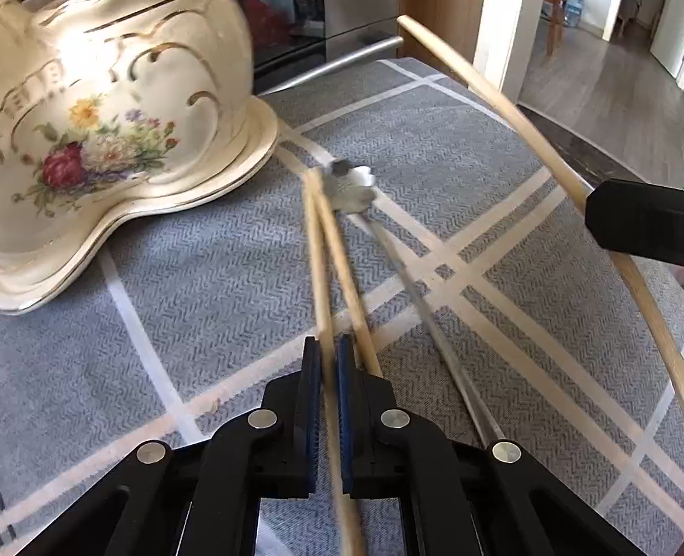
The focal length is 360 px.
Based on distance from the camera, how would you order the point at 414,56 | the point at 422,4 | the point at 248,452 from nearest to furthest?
the point at 248,452, the point at 422,4, the point at 414,56

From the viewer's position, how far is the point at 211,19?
0.097m

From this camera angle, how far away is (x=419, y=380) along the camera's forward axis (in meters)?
0.125

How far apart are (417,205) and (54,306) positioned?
0.190m

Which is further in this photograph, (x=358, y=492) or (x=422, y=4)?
(x=422, y=4)

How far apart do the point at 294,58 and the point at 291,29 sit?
49mm

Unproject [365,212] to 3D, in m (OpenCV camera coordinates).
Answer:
(0.011, -0.031, 0.168)

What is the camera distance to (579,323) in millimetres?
134

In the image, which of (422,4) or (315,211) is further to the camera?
(422,4)

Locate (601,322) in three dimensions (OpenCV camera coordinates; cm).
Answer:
(12.0, 2.2, 13.4)

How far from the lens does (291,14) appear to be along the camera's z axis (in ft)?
1.299

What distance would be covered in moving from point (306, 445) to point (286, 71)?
1.713ft

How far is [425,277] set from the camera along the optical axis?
148 mm

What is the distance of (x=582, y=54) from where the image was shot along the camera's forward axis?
1628 mm

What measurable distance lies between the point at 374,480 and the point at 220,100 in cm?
13.2

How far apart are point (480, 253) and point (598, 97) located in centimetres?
188.4

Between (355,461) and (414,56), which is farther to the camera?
(414,56)

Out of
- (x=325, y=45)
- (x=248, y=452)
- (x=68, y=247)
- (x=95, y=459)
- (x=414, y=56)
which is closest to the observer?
(x=248, y=452)

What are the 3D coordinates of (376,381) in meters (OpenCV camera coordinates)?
(0.010, 0.029, 0.097)

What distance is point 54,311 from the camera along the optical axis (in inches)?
5.36

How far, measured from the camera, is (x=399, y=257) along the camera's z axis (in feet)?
0.502

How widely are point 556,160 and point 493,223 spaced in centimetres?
7.6

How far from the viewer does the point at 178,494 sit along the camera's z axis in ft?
0.202
